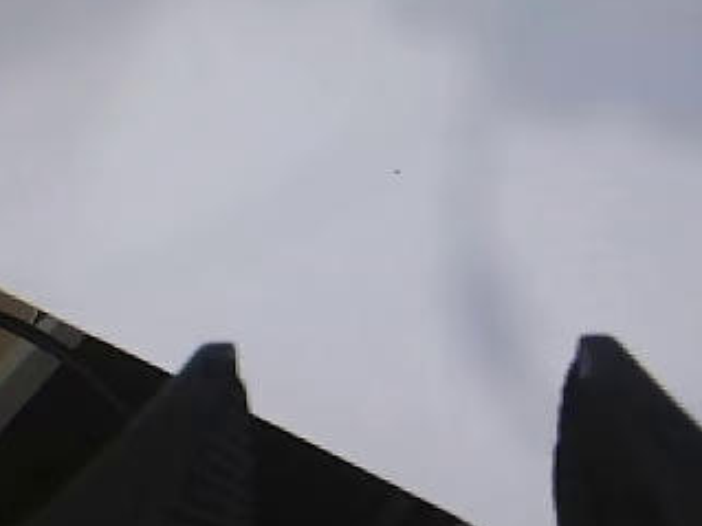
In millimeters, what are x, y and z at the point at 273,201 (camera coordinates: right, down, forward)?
(-22, -18, 308)

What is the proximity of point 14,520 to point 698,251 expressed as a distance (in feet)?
1.503

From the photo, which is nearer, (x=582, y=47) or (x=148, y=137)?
(x=582, y=47)

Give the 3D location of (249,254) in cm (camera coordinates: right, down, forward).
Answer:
(-2.9, -0.3, 31.2)

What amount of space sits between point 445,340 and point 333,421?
0.041m

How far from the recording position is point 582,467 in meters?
0.107

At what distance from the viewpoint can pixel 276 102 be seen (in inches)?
11.94

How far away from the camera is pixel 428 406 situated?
30.4cm

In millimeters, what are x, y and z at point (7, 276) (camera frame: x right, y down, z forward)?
(-103, 3, 334)

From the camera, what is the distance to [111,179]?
320 mm

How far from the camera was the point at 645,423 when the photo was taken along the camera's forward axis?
0.096 m

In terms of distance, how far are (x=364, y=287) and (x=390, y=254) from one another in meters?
0.012

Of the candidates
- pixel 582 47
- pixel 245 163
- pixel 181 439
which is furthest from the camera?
pixel 245 163

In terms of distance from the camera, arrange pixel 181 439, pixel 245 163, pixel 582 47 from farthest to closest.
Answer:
1. pixel 245 163
2. pixel 582 47
3. pixel 181 439

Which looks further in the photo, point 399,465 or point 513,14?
point 399,465

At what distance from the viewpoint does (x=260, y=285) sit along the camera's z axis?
0.313m

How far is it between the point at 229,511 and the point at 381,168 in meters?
0.198

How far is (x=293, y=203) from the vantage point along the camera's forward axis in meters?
0.306

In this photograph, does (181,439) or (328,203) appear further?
(328,203)

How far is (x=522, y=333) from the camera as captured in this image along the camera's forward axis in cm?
29.4

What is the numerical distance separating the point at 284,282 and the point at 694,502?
231mm

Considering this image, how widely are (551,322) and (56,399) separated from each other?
17.92 inches

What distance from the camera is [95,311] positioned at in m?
0.328
